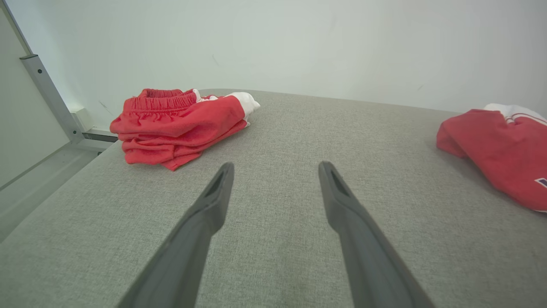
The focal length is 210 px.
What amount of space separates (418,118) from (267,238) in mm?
356

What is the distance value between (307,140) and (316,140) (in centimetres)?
1.3

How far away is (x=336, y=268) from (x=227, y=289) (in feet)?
0.291

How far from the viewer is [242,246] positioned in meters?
0.183

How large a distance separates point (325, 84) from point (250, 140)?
40.5 cm

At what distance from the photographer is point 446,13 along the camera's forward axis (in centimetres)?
46.2

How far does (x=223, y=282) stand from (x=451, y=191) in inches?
10.08

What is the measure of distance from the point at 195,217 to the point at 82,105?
3.333ft

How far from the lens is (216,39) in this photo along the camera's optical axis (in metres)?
0.574

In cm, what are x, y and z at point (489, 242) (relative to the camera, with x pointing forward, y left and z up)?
(18.3, -20.3, -7.4)

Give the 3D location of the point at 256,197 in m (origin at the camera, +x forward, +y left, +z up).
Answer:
(0.220, 0.018, -0.037)

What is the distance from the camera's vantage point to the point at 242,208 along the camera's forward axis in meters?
0.210

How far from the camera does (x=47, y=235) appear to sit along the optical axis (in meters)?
0.191

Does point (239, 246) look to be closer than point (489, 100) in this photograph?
Yes

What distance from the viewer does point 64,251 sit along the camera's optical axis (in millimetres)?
178

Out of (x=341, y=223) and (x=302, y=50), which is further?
(x=302, y=50)

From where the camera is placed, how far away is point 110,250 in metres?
0.179

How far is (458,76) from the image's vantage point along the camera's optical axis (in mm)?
532

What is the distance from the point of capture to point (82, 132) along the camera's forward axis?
0.755 m

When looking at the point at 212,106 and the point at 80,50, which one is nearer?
the point at 212,106

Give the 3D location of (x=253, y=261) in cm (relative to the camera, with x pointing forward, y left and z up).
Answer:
(17.4, 1.7, -8.3)

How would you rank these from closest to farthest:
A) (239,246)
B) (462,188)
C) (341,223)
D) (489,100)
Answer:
(341,223)
(239,246)
(462,188)
(489,100)

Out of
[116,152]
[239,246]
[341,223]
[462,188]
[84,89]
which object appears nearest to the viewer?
[341,223]
